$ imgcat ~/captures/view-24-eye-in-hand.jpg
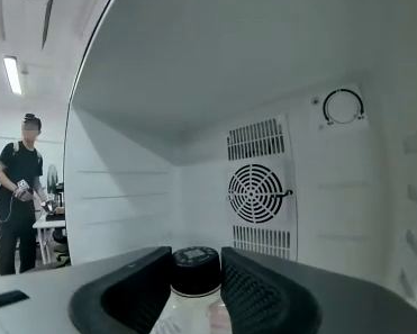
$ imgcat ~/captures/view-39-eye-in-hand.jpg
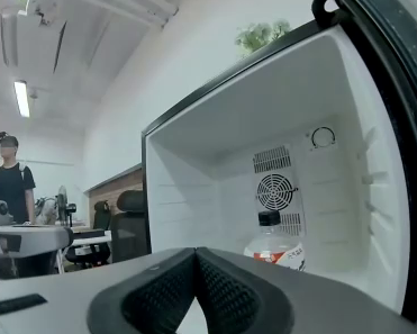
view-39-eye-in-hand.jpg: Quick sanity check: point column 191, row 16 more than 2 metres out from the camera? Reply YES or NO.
NO
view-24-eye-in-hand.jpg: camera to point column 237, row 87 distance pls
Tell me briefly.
Its depth is about 0.194 metres.
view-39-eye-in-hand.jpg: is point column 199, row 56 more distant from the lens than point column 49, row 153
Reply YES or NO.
NO
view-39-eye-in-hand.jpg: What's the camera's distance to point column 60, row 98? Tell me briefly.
That's 2.674 metres.
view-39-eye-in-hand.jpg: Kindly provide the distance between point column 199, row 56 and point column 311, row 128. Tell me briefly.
I'd say 1.003 metres.
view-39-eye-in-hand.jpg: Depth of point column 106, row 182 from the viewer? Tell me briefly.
It's about 2.478 metres away.
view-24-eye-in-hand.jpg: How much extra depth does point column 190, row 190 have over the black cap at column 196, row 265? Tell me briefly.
Point column 190, row 190 sits 0.241 metres further back.
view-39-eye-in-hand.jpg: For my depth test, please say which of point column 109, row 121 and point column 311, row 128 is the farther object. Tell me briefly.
Looks like point column 109, row 121.
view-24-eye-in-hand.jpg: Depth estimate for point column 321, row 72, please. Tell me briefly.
I'd say 0.155 metres.
